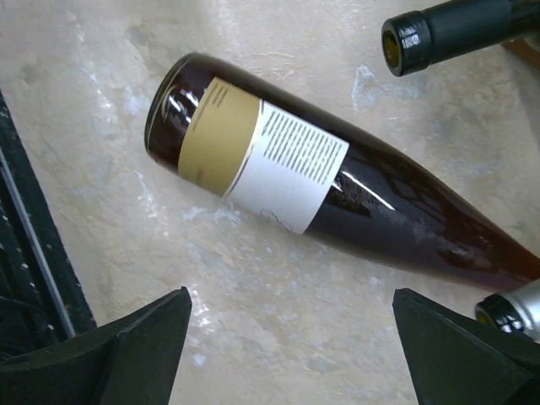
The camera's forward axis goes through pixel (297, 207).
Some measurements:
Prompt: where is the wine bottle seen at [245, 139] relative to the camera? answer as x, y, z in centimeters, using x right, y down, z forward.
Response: -2.7, -3.5, 18.9

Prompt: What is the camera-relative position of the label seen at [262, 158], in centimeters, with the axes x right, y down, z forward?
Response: -1.8, -2.5, 19.0

